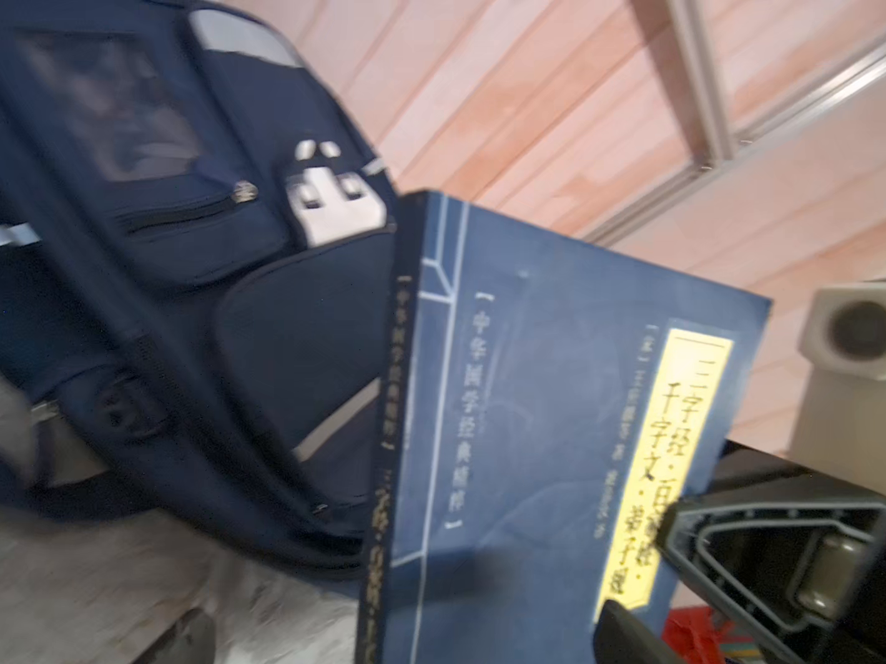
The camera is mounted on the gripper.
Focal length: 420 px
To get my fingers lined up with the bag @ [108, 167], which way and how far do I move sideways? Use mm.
159 millimetres to the left
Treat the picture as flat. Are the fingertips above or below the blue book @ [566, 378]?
below
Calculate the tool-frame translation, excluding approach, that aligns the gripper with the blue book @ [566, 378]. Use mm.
43 millimetres to the right, 41 millimetres up
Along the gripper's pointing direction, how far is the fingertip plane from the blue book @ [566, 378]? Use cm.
3.4 centimetres
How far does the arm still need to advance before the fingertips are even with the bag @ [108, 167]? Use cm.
19.7 centimetres
